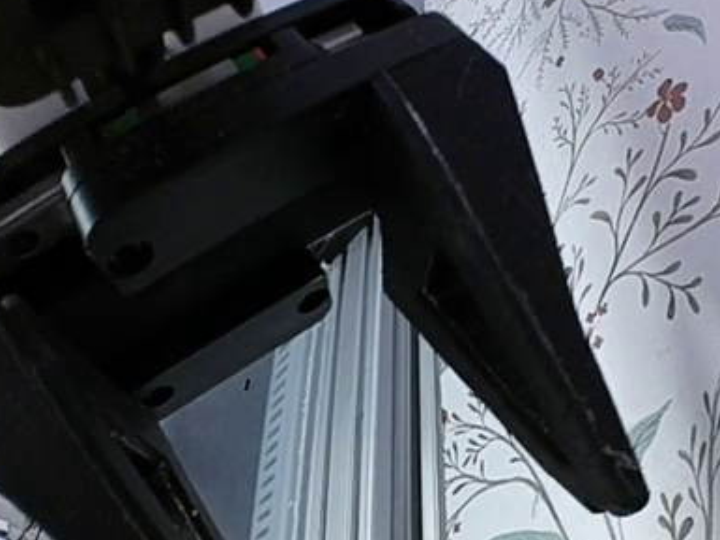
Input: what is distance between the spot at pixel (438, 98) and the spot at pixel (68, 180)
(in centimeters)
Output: 6.1 cm
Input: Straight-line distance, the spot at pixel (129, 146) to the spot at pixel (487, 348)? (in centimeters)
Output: 7.4 cm
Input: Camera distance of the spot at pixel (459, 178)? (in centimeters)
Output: 9.5 cm
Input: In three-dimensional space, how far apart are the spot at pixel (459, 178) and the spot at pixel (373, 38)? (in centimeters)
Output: 3.0 cm
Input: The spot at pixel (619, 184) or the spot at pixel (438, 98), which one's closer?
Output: the spot at pixel (438, 98)
